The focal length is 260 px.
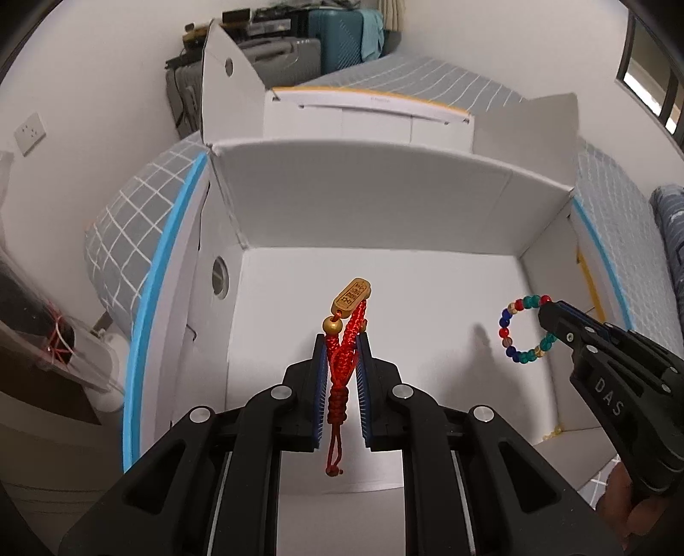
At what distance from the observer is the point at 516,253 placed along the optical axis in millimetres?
272

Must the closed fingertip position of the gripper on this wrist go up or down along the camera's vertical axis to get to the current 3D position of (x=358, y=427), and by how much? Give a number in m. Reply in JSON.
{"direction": "down", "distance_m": 0.078}

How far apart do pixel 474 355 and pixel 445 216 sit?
13.1 cm

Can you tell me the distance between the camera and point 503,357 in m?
0.212

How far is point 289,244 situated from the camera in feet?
0.825

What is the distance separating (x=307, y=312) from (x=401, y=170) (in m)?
0.139

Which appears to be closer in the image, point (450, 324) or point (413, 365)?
point (413, 365)

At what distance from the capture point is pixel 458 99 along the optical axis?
634 mm

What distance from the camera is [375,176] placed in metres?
0.184

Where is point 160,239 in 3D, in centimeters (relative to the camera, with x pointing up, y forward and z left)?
(2.1, 11.0, 9.1)

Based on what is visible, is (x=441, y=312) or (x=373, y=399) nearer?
(x=373, y=399)

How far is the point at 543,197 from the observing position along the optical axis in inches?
7.44

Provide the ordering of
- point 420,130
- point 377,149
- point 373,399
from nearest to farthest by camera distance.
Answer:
point 373,399 → point 377,149 → point 420,130

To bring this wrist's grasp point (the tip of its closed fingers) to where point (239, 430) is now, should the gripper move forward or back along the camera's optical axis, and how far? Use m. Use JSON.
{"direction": "back", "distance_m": 0.074}

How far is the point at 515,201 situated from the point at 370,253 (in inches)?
6.14

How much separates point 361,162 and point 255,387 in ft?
0.618

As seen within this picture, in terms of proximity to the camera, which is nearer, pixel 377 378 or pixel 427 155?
pixel 377 378

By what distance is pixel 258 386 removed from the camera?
190 millimetres

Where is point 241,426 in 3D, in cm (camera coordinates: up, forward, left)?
(-3.8, 5.8, 2.6)

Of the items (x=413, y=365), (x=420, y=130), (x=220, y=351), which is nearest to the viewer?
(x=220, y=351)

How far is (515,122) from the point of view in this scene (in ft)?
0.822

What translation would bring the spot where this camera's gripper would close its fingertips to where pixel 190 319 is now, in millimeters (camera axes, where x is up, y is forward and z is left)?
(11, 8, 89)

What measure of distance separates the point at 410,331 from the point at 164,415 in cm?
19.6

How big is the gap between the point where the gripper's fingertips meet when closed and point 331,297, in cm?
10.5

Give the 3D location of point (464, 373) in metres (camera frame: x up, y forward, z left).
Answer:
(-0.082, 0.205, -0.110)

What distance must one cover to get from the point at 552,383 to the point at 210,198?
36.5cm

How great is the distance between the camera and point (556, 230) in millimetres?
208
